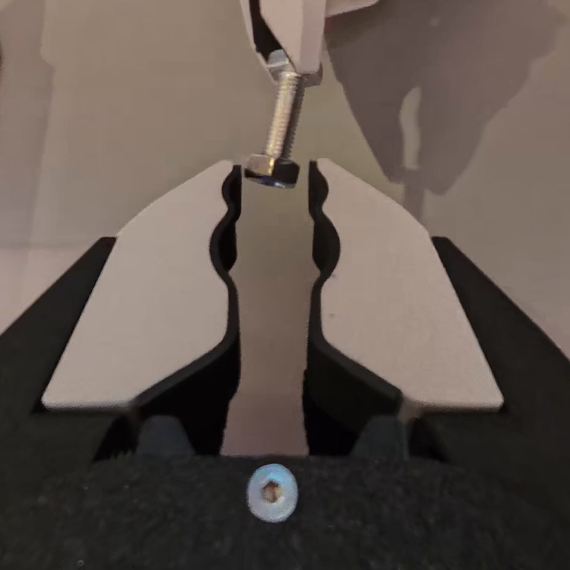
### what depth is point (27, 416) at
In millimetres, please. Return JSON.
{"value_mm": 65}

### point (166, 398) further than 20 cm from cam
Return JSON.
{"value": false}

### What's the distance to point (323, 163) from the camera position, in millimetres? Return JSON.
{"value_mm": 117}

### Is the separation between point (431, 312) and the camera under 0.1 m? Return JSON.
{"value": true}

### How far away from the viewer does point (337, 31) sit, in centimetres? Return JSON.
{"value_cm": 20.6}

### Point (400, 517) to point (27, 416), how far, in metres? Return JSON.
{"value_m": 0.051}

